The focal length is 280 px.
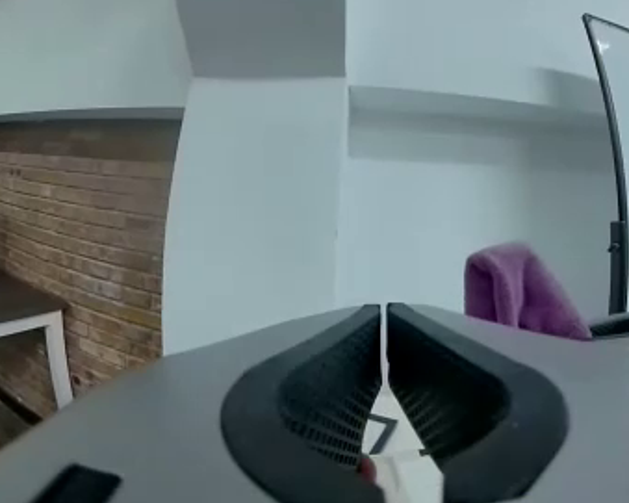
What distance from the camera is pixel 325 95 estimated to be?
22.73 inches

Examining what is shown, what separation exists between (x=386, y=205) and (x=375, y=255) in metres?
0.14

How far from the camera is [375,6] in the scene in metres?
0.56

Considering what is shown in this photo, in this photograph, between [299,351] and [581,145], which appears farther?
[581,145]

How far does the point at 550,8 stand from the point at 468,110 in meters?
0.52

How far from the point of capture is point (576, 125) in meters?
0.58

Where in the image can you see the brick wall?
[69,240]

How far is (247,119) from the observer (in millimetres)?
615

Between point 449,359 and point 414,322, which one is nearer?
point 449,359

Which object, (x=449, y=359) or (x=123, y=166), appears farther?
(x=123, y=166)

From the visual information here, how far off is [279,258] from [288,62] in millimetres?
453

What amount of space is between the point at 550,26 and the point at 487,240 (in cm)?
73.5

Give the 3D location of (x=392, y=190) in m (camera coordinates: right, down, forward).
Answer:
(0.216, -0.168, 0.752)

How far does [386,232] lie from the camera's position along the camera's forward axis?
76.7 centimetres

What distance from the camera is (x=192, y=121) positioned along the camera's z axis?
0.64 m

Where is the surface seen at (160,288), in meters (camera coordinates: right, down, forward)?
(-0.490, 0.133, 0.908)

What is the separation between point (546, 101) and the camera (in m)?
0.51

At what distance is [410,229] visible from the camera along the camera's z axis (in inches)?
29.69
